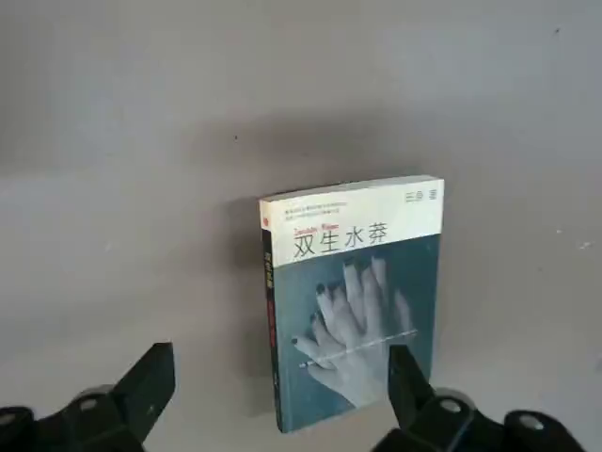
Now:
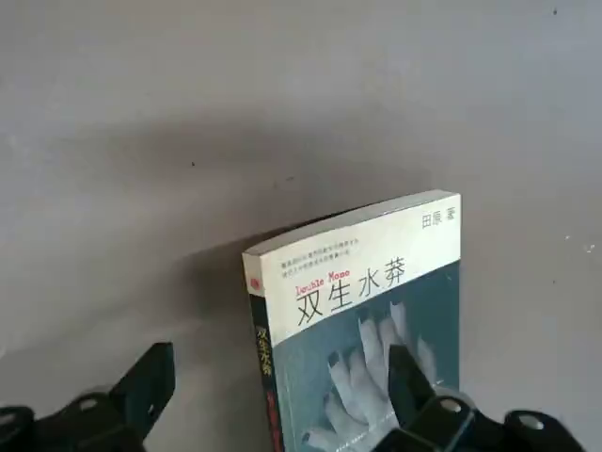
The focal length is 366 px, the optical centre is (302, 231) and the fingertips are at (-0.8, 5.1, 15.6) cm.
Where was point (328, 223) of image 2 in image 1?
[326, 189]
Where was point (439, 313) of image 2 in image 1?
[417, 274]
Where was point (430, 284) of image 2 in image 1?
[410, 249]
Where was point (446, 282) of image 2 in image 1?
[425, 250]
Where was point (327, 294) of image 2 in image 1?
[319, 239]
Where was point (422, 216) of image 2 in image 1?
[406, 193]
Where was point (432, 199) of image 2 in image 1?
[416, 181]
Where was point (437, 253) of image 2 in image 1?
[418, 225]
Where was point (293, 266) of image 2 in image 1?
[293, 214]
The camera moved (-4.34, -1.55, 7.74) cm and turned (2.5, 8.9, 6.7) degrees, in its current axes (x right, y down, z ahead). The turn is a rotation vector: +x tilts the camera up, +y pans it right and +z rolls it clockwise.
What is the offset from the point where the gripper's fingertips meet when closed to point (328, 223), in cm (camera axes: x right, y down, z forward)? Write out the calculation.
Same point in image 1: (326, 189)
Lens distortion: small
Without the rotation = (326, 189) rotated by (-2.5, -8.9, -6.7) degrees = (265, 206)
Disparity in x = 265 − 328 = -63 px
Pixels from centre = 265 − 302 = -37 px
Depth = (focal length × move right − pixels from centre × move ahead) / disparity = (366 × (-4.34) − (-37) × 7.74) / (-63) = (-1588.44 − (-286.38)) / (-63) = -1302.06 / (-63) = 20.7 cm
Right of the camera = (x − centre x) × depth / focal length = (328 − 302) × 20.7 / 366 = 1.5 cm
Down from the camera = (y − centre y) × depth / focal length = (223 − 231) × 20.7 / 366 = -0.5 cm
From the fingertips = (right, down, depth) − fingertips = (1.5, -0.5, 20.7) − (-0.8, 5.1, 15.6) = (2.3, -5.6, 5.1) cm
Between the fingers? no
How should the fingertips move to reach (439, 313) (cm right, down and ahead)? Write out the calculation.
Same point in image 1: (417, 274)
Lens distortion: small
Without the rotation = (417, 274) rotated by (-2.5, -8.9, -6.7) degrees = (362, 278)
Disparity in x = 362 − 439 = -77 px
Pixels from centre = 362 − 302 = 60 px
Depth = (focal length × move right − pixels from centre × move ahead) / disparity = (366 × (-4.34) − 60 × 7.74) / (-77) = (-1588.44 − 464.4) / (-77) = -2052.84 / (-77) = 26.7 cm
Right of the camera = (x − centre x) × depth / focal length = (439 − 302) × 26.7 / 366 = 10.0 cm
Down from the camera = (y − centre y) × depth / focal length = (313 − 231) × 26.7 / 366 = 6.0 cm
From the fingertips = (right, down, depth) − fingertips = (10.0, 6.0, 26.7) − (-0.8, 5.1, 15.6) = (10.8, 0.9, 11.1) cm
Between the fingers? no
